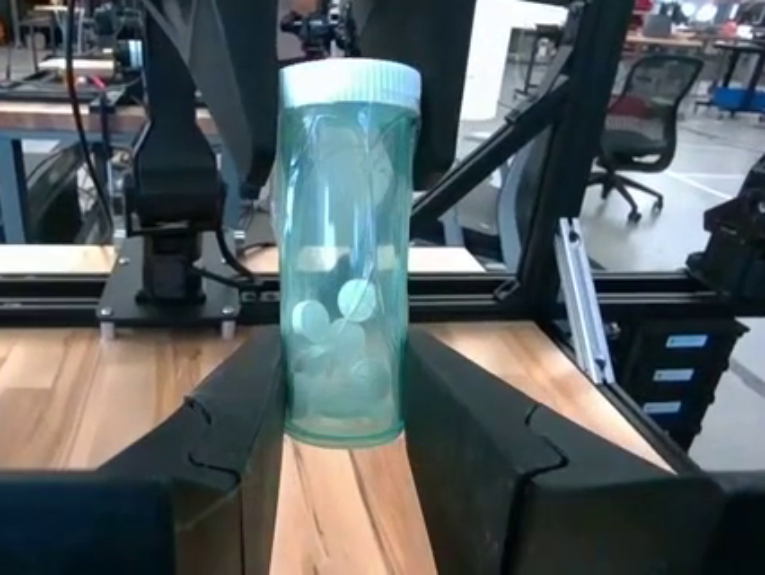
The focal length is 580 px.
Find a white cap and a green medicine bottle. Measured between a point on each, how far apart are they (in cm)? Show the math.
White cap: pixel (333, 79), depth ≈ 9.4 cm
Green medicine bottle: pixel (349, 119), depth ≈ 9.5 cm
Offset in the image plane ≈ 0.7 cm
Depth offset = 9.5 - 9.4 = 0.1 cm
Total distance = √(offset in the image plane² + depth offset²) = √(0.7² + 0.1²) = 0.7 cm
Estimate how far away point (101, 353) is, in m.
0.500
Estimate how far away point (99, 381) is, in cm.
46.3
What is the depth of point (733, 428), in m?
1.808
